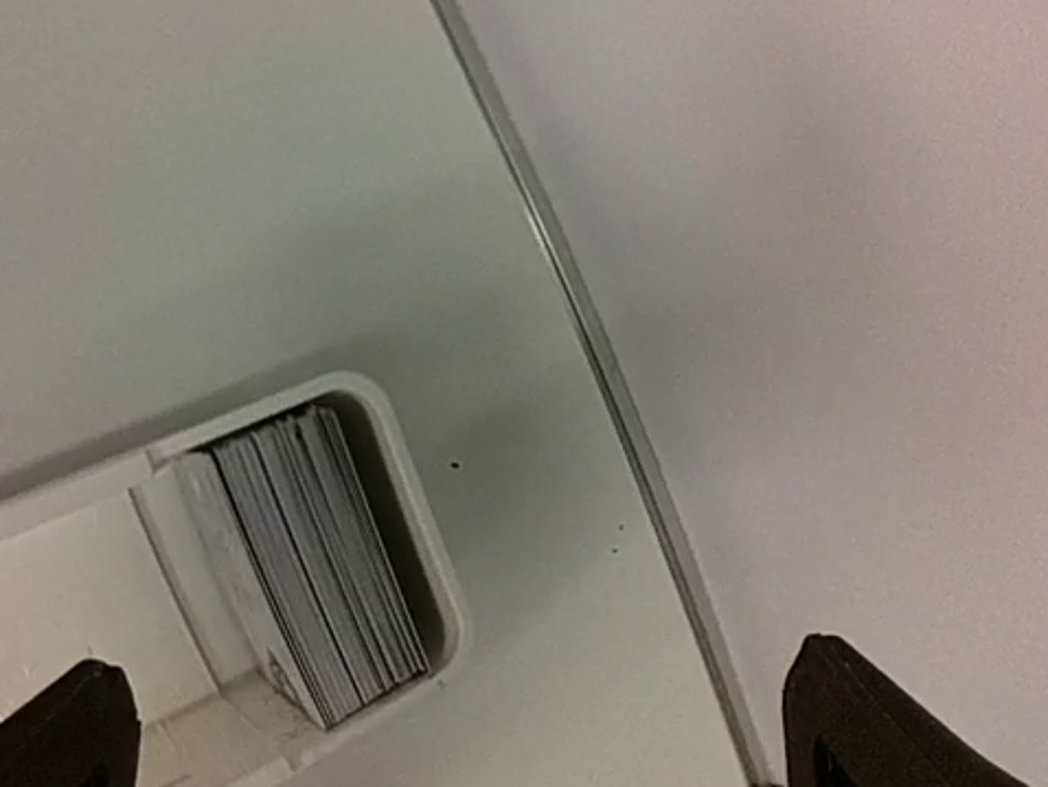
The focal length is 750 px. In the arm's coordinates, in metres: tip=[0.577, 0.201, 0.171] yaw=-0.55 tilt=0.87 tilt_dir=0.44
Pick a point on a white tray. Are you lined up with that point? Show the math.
White tray: pixel (437, 573)
Spot straight below the gripper: (180, 589)
Error right in the image ≈ 0.064 m
Error up in the image ≈ 0.008 m
Image right, in the arm's axes = (cos(yaw), sin(yaw)) = (cos(-0.55), sin(-0.55)) = (0.853, -0.523)
Image up, in the arm's axes = (-sin(yaw), cos(yaw)) = (0.523, 0.853)
Move = error right × image right + error up × image up = 0.064 × (0.853, -0.523) + 0.008 × (0.523, 0.853) = (0.059, -0.027) m
New position = tip + move = (0.577, 0.201) + (0.059, -0.027) = (0.636, 0.174) m
Distance to move = √(0.059² + (-0.027)²) = 0.065 m
Lined up (within 0.02 m)? 0.065 ≥ 0.02, so no
